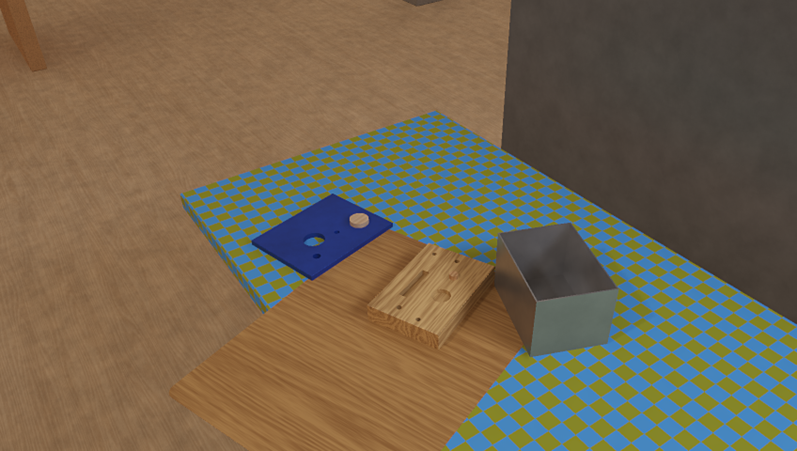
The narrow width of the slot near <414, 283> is 1.0 centimeters.
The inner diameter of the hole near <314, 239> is 3.1 centimeters.
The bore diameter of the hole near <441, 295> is 2.4 centimeters.
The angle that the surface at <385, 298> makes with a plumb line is 90 deg.
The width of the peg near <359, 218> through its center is 2.8 centimeters.
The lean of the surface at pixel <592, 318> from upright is 0 deg.
